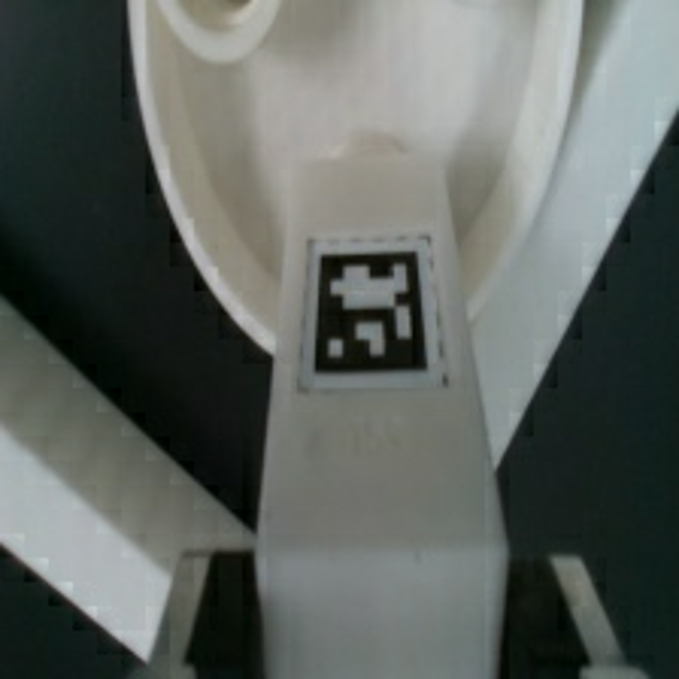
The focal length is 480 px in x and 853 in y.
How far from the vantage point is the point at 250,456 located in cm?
16.8

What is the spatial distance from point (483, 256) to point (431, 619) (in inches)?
2.89

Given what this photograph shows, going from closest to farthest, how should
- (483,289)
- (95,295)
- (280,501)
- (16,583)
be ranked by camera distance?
(280,501)
(483,289)
(95,295)
(16,583)

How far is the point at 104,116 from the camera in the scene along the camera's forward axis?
0.470 ft

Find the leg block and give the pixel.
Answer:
(371,456)

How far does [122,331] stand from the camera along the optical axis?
0.515ft

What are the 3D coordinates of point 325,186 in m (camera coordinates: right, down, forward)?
(-0.004, -0.018, 0.102)

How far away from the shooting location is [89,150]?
14.5 centimetres

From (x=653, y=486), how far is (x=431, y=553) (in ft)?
0.490

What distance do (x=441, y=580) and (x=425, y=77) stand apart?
0.092 m

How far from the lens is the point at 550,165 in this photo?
0.118 metres

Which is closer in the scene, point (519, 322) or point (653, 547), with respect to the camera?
point (519, 322)

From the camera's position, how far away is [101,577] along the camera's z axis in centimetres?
14.2

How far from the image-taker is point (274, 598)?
6.8 cm

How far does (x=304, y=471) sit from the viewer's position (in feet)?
0.234

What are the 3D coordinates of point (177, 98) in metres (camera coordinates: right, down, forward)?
(-0.043, -0.034, 0.124)

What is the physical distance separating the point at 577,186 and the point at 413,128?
44 mm

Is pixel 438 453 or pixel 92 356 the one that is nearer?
pixel 438 453
